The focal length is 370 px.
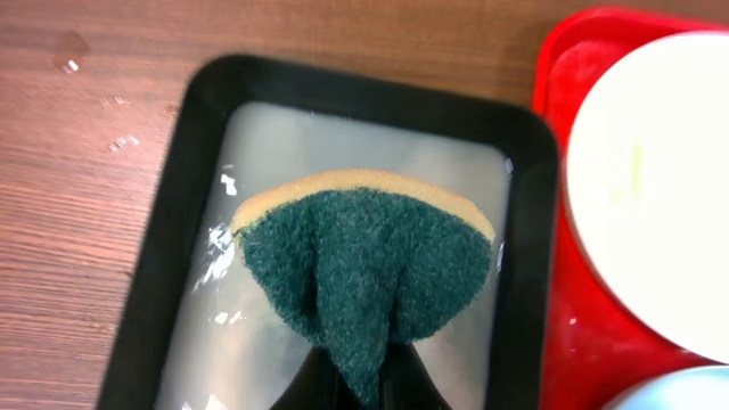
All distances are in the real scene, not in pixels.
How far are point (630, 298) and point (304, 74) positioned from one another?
0.707ft

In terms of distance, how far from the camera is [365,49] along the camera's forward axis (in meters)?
0.233

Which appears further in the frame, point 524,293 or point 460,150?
point 460,150

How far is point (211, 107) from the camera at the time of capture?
200 millimetres

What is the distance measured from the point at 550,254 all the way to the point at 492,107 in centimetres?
7.7

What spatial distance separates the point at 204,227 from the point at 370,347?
0.527 feet

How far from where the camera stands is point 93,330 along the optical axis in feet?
0.645

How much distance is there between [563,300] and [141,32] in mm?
301

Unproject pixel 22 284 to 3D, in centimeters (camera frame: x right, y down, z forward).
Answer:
(-18.7, 4.3, 20.0)

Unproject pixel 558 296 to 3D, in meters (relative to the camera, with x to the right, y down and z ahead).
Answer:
(0.109, 0.051, 0.207)

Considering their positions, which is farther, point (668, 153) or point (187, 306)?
point (668, 153)

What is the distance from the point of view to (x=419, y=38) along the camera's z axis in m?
0.236

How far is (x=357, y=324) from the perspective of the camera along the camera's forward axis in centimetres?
7.5

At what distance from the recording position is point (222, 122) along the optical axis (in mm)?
213

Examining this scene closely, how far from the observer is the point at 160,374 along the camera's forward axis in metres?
0.190

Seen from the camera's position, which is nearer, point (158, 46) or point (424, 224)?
point (424, 224)

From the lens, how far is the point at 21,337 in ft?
0.640
